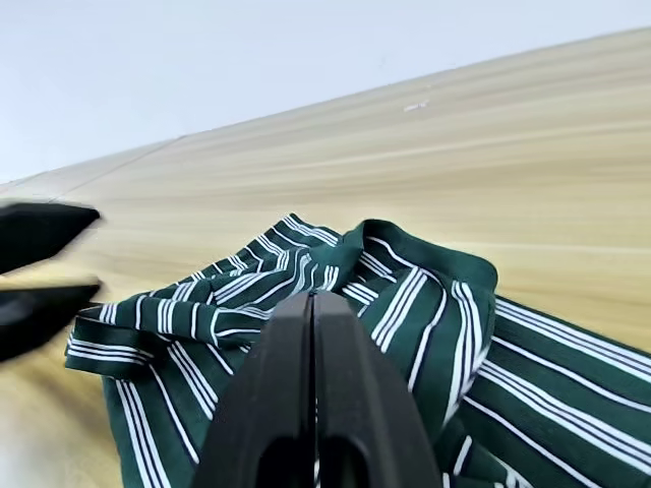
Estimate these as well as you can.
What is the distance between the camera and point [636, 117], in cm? 24.8 cm
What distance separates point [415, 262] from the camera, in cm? 16.8 cm
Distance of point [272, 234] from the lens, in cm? 27.9 cm
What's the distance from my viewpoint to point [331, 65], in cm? 60.2 cm
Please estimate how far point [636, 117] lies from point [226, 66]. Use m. 0.697 m
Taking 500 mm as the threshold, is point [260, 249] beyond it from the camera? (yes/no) no
